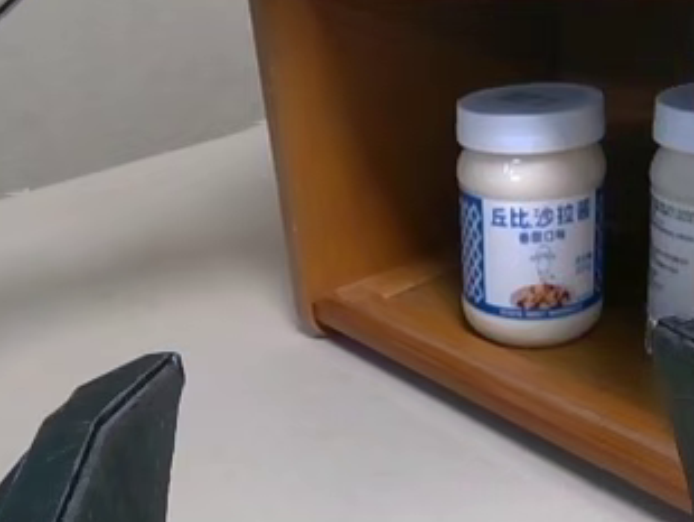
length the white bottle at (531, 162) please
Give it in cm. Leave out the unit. 9.8
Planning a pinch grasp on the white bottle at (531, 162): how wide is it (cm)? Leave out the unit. 5.0
